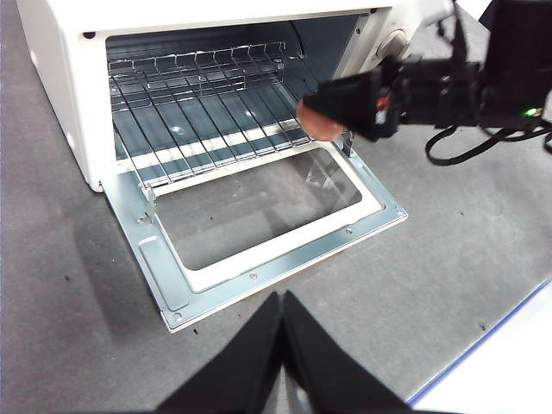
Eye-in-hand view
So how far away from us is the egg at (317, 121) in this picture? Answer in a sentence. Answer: The egg at (317, 121) lies at roughly 38.7 centimetres from the camera.
